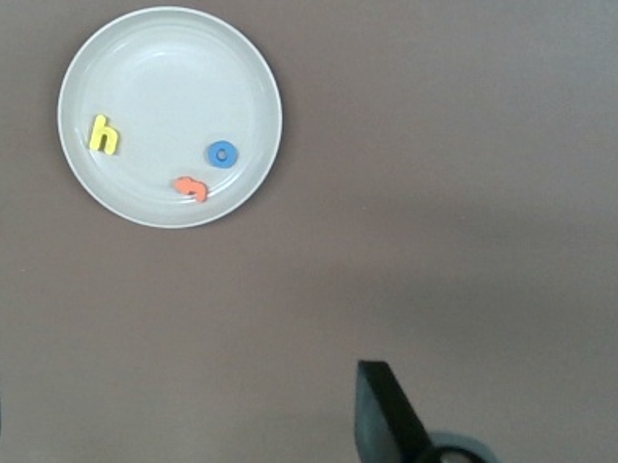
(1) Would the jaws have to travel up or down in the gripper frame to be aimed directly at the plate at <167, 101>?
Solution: Up.
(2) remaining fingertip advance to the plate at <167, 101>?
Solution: 40.4cm.
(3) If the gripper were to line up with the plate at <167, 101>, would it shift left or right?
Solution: Left.
